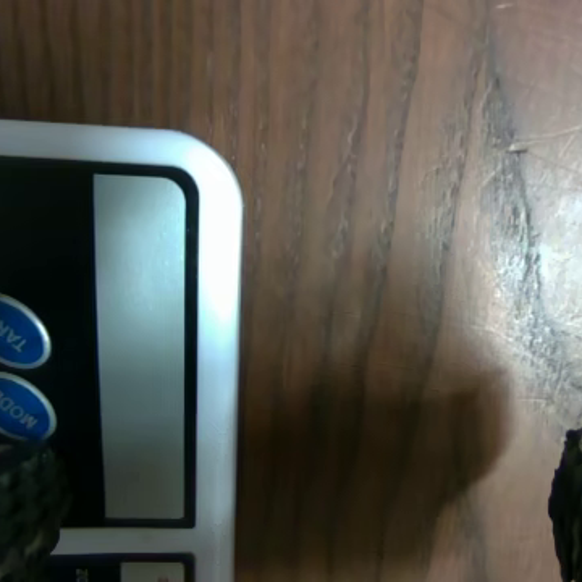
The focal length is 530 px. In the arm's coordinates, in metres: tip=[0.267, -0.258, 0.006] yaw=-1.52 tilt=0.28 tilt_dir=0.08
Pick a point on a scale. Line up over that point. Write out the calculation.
Scale: pixel (15, 248)
Going straight down, the gripper lands at: (308, 437)
Error right in the image ≈ -0.047 m
Error up in the image ≈ 0.041 m
Image right, in the arm's axes = (cos(yaw), sin(yaw)) = (cos(-1.52), sin(-1.52)) = (0.051, -0.999)
Image up, in the arm's axes = (-sin(yaw), cos(yaw)) = (0.999, 0.051)
Move = error right × image right + error up × image up = -0.047 × (0.051, -0.999) + 0.041 × (0.999, 0.051) = (0.039, 0.049) m
Target = tip + move = (0.267, -0.258) + (0.039, 0.049) = (0.306, -0.209) m
Distance to move = √(0.039² + 0.049²) = 0.063 m
Lined up already (within 0.02 m)? 0.063 ≥ 0.02, so no
